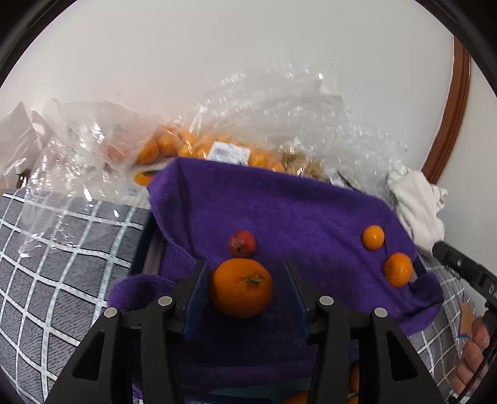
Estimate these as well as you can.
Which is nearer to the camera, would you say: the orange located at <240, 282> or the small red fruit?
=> the orange
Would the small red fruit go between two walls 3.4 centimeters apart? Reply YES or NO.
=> YES
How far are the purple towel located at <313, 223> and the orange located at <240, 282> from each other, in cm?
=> 14.6 centimeters
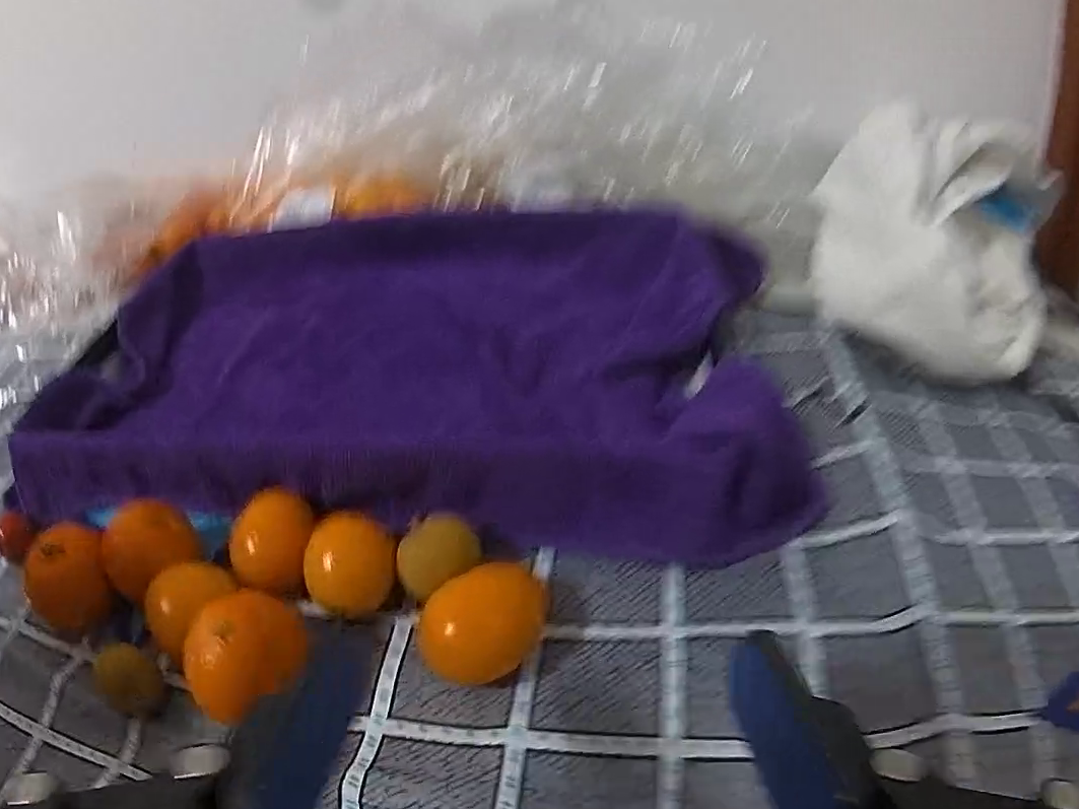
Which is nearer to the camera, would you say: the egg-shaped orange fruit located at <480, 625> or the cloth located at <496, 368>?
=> the egg-shaped orange fruit
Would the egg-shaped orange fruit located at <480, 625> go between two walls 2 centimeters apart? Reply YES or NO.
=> NO
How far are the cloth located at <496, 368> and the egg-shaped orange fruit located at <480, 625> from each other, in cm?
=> 14.0 centimeters
